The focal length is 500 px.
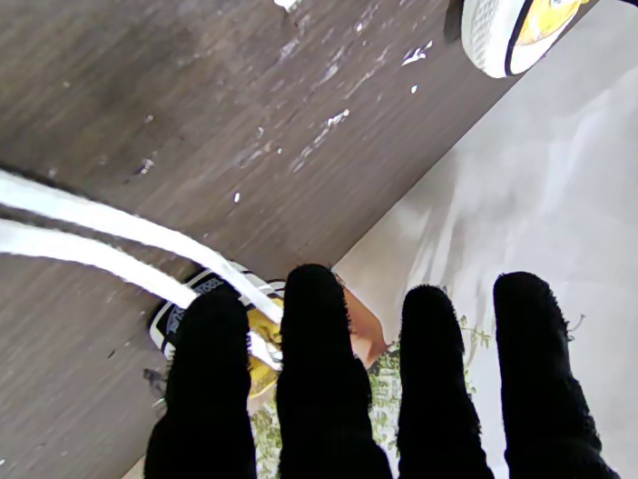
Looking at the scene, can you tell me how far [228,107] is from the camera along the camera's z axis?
7.09 inches

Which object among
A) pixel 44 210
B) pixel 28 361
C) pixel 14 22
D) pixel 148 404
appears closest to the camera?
pixel 14 22

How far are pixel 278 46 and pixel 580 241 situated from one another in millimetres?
490

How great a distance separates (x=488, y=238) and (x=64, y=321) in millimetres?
455

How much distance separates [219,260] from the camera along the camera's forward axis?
24.9cm

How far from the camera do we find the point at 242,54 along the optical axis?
0.533 feet

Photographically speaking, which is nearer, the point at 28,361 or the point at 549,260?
the point at 28,361

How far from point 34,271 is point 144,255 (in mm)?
51

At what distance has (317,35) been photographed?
18.5 cm

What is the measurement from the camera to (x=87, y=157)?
148 millimetres

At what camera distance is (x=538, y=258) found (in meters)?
0.546

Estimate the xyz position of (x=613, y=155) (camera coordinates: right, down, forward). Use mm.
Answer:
(352, -100, 543)

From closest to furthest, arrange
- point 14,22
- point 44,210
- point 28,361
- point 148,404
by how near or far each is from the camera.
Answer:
point 14,22 < point 44,210 < point 28,361 < point 148,404

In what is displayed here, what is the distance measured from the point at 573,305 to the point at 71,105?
544 mm

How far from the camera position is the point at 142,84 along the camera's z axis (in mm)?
141

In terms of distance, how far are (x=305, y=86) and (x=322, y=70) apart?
0.010 m

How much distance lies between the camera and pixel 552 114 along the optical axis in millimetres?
568

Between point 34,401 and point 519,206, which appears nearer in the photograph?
point 34,401

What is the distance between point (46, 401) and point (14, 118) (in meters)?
0.185

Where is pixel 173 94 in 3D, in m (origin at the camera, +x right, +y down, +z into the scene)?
(-0.041, -0.042, 0.154)

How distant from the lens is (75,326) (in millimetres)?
222

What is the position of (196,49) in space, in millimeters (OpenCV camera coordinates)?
(-33, -53, 146)

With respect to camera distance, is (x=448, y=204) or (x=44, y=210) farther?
(x=448, y=204)
